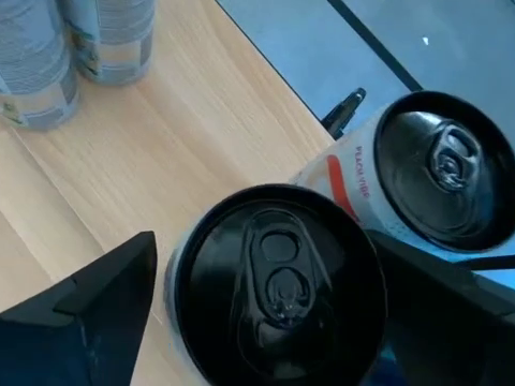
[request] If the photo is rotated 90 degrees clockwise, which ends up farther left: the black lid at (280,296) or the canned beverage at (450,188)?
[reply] the black lid
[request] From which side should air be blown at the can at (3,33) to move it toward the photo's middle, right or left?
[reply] left
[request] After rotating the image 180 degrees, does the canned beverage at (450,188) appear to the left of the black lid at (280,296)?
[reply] yes
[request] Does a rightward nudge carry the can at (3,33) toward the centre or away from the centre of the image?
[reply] toward the centre
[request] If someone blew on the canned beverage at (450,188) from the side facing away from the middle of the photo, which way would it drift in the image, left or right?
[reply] left
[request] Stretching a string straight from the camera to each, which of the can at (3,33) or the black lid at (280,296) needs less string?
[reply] the black lid
